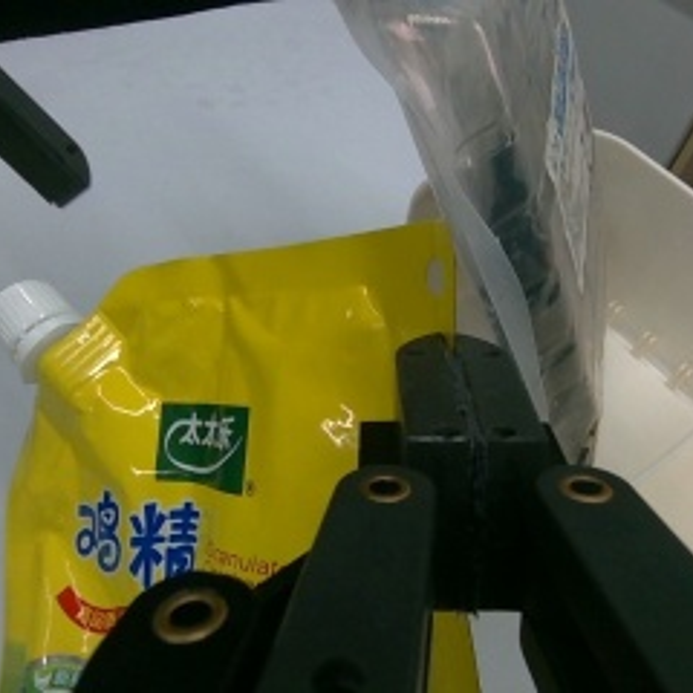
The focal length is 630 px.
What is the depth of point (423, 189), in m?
0.267
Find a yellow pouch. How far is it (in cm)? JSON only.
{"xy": [215, 382], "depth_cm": 15.5}
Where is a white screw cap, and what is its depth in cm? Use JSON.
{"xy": [33, 316], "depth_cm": 16.1}
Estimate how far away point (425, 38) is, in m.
0.130
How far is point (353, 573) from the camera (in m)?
0.057
